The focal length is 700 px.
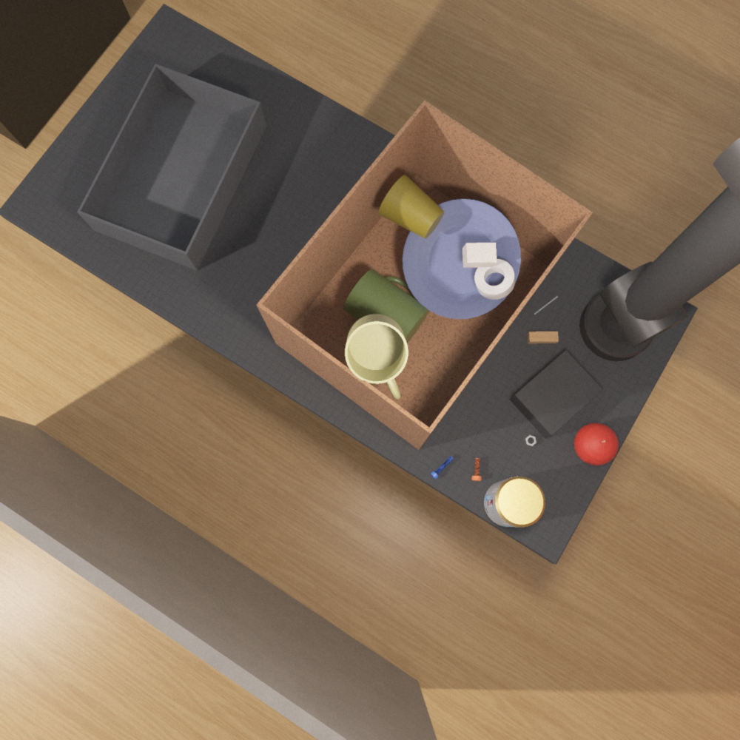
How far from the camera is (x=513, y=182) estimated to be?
3.519ft

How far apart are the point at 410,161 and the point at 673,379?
105.2 centimetres

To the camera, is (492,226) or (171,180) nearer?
(492,226)

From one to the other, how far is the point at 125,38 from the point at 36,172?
3.286 feet

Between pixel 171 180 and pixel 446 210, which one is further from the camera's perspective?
pixel 171 180

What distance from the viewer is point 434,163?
1180 mm

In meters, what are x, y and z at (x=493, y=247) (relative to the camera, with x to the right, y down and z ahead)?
(0.186, -0.185, 1.064)

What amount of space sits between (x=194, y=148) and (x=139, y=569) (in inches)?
28.88

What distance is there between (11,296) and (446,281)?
1.312m

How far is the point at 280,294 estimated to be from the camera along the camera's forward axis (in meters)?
1.026

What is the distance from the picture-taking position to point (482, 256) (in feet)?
3.480

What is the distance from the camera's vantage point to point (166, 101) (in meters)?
1.290

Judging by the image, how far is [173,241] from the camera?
4.043 ft

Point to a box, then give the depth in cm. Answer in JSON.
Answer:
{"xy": [556, 394], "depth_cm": 113.5}

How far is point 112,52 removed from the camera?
2.038 m

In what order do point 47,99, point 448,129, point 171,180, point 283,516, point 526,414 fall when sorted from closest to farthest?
point 448,129 < point 526,414 < point 171,180 < point 283,516 < point 47,99

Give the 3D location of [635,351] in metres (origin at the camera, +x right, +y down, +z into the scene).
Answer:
(0.438, -0.030, 1.161)

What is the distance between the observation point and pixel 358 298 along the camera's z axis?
3.707 ft

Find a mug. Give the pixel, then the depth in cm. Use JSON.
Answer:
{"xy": [386, 302], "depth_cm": 112.3}
